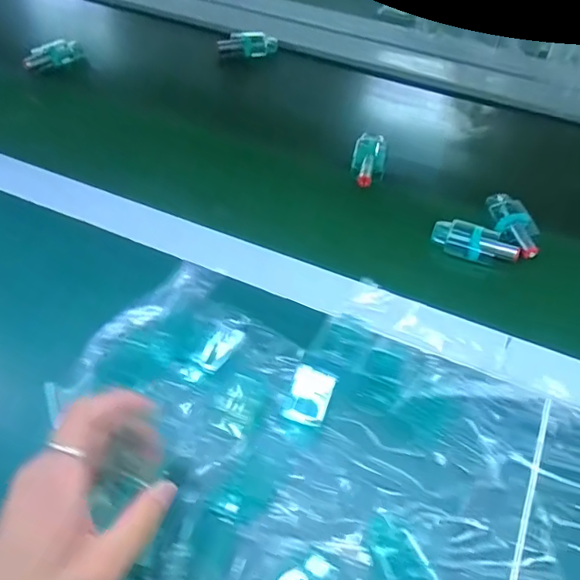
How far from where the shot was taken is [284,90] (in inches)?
37.96

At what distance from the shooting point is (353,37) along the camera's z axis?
2.374 feet

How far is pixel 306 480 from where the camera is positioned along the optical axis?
0.363 meters

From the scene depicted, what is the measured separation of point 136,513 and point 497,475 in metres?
0.240

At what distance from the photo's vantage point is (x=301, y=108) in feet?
3.255

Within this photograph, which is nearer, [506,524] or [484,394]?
[506,524]

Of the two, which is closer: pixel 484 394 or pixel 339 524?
pixel 339 524

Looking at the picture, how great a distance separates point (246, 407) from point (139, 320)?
119 millimetres

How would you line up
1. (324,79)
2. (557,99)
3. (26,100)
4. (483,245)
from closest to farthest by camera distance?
(483,245)
(557,99)
(26,100)
(324,79)

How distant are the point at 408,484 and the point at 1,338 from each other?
1.140 meters

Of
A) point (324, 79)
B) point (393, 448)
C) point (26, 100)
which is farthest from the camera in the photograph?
point (324, 79)

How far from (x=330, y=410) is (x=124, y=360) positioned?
0.543 feet

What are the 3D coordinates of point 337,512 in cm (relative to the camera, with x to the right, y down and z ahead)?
(3.3, 15.6, 35.3)

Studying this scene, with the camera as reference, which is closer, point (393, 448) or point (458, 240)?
point (393, 448)

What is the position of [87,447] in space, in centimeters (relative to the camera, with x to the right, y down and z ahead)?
(-11.4, 8.8, 28.3)

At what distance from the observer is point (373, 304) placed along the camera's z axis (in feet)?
1.437

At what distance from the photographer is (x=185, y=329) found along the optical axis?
42.7 cm

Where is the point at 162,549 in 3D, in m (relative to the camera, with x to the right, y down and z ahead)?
(-0.084, 0.171, 0.333)

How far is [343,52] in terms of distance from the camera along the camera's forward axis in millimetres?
745

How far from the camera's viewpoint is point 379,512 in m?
0.353

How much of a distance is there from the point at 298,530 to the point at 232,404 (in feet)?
0.330

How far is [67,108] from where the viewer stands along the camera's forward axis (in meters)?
0.712

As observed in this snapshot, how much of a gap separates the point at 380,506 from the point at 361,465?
30 millimetres
